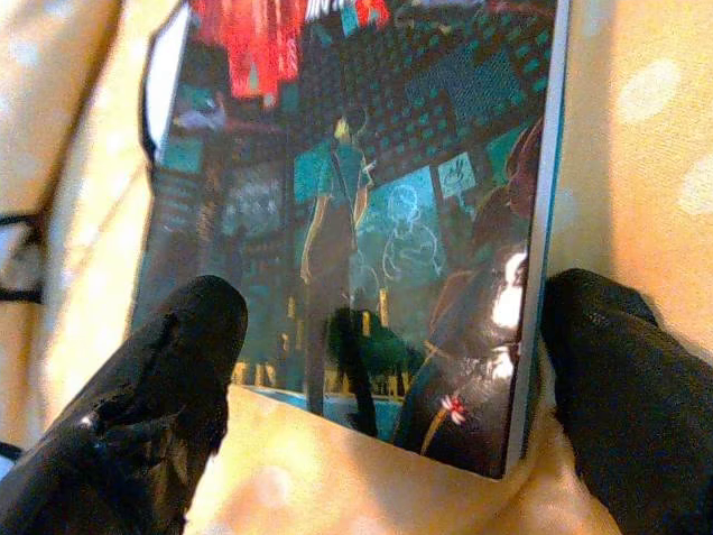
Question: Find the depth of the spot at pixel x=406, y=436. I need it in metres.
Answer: approx. 0.096 metres

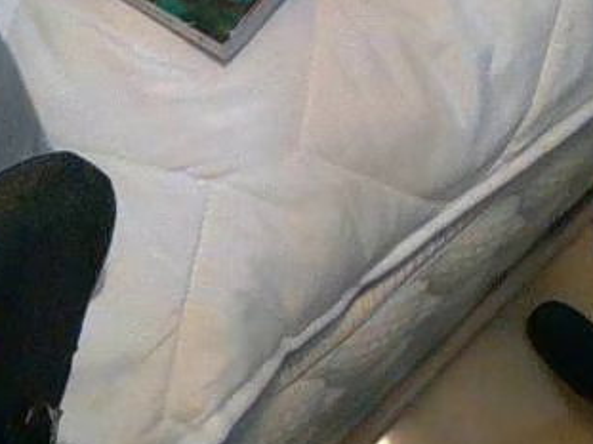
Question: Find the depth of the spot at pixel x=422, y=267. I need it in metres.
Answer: approx. 0.382 metres

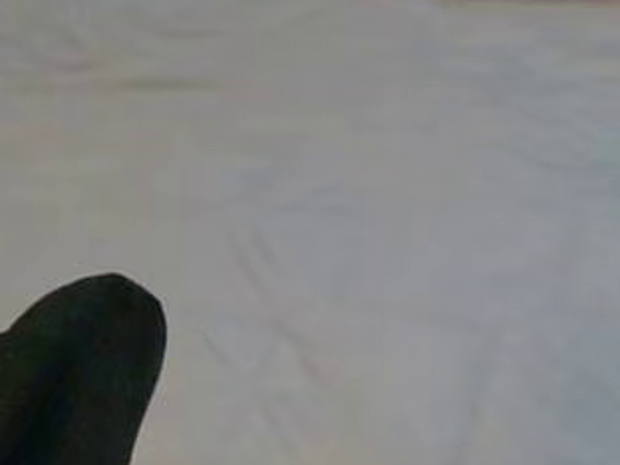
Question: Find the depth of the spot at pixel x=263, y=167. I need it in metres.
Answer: approx. 0.586 metres

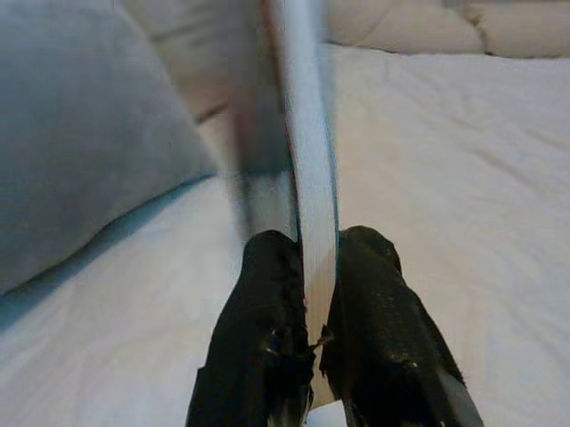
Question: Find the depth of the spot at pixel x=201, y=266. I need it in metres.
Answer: approx. 0.337 metres

